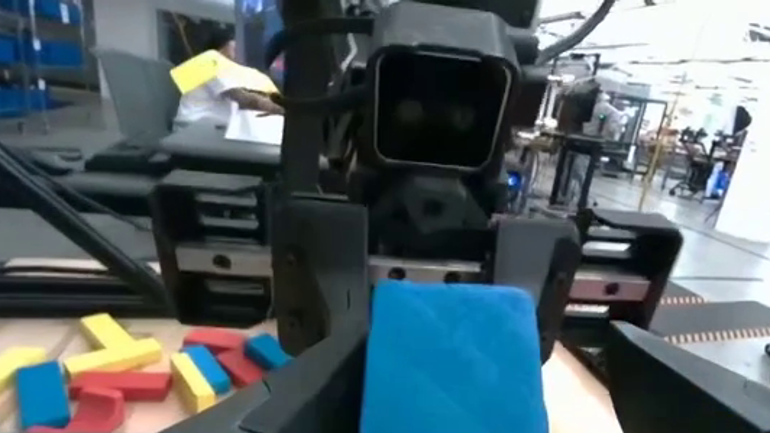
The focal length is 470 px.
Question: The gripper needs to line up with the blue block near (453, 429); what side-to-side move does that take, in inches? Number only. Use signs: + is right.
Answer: -0.4

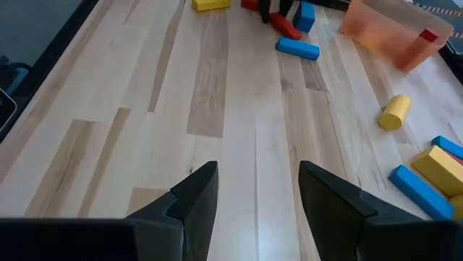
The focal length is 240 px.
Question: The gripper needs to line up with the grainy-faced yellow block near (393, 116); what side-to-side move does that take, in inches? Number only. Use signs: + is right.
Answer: 8.9

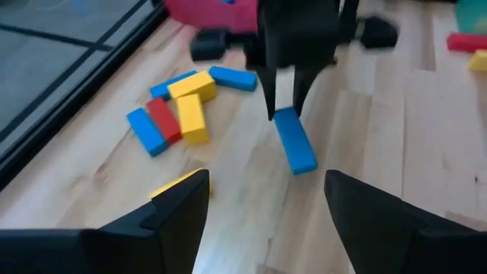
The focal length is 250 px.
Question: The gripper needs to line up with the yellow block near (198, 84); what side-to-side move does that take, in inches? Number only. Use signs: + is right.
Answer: -3.0

